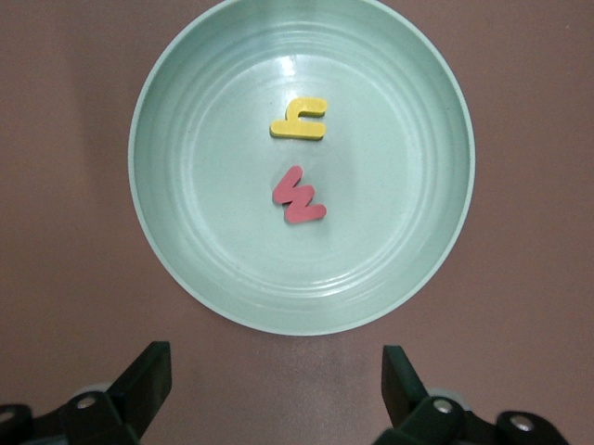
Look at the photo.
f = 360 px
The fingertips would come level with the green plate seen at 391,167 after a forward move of 3 in.
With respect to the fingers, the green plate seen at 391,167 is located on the right.
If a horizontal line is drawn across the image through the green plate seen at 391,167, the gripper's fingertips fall below it.
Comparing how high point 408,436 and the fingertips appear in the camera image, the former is lower.
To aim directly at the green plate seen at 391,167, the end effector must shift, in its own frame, up.
